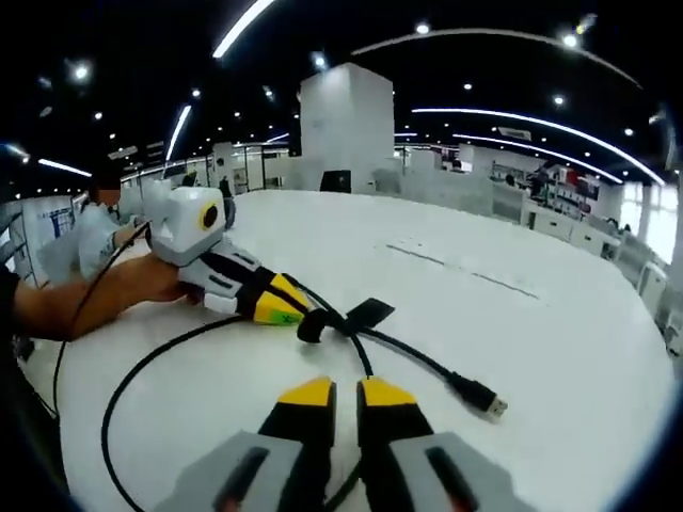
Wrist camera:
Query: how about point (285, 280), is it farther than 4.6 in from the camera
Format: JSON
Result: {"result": true}
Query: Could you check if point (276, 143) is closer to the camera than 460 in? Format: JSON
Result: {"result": true}
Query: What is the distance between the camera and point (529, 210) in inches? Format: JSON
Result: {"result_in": 60.5}
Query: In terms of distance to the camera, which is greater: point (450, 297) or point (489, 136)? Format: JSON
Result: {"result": "point (489, 136)"}
